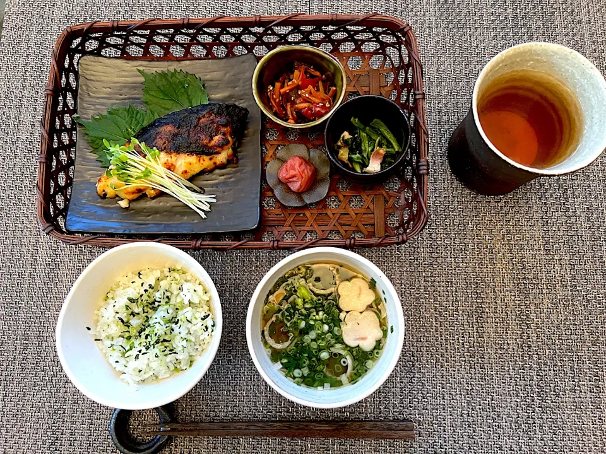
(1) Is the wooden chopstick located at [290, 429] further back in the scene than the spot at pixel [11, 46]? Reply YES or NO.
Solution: NO
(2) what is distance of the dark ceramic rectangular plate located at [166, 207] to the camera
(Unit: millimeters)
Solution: about 412 mm
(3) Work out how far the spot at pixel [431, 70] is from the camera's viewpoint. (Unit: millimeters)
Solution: about 456 mm
